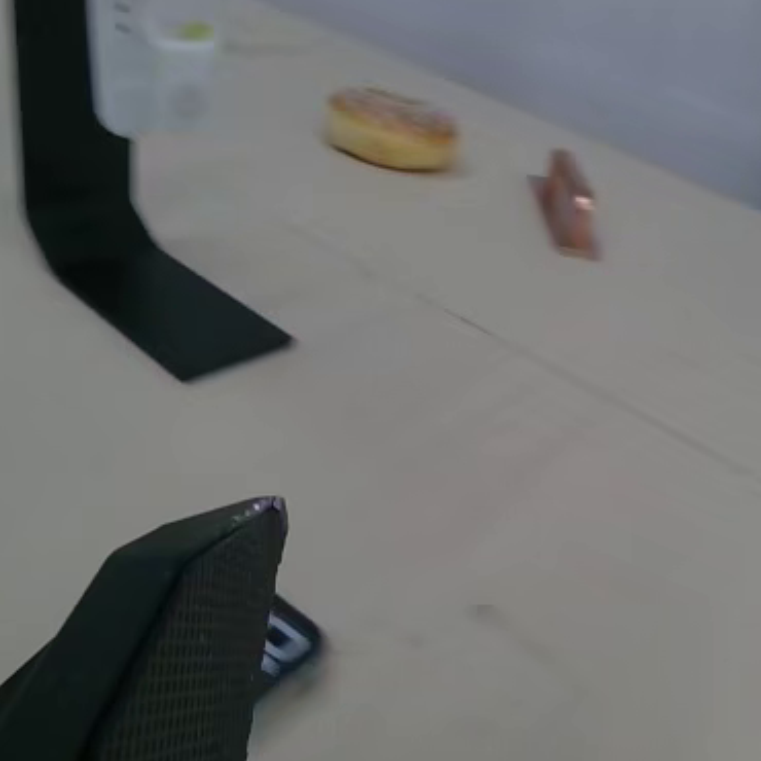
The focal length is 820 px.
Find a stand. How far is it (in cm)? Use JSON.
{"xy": [95, 243], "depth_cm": 35.0}
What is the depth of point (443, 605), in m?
0.239
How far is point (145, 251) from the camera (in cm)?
36.1
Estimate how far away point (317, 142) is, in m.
0.552
